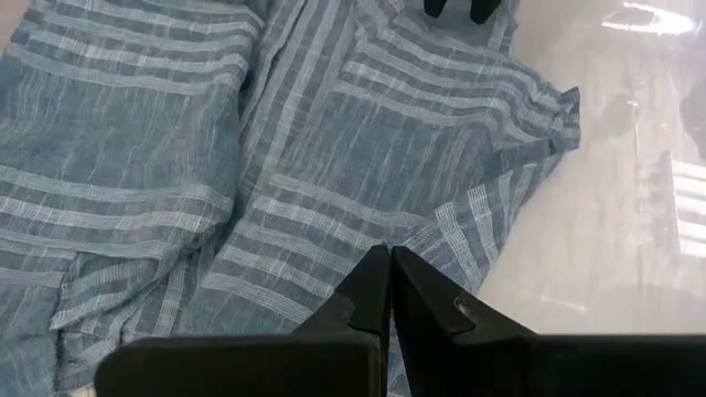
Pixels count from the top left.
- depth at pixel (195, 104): 8.1 inches
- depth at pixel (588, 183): 9.2 inches
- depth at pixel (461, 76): 9.0 inches
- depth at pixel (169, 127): 8.3 inches
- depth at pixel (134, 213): 7.6 inches
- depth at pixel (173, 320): 7.1 inches
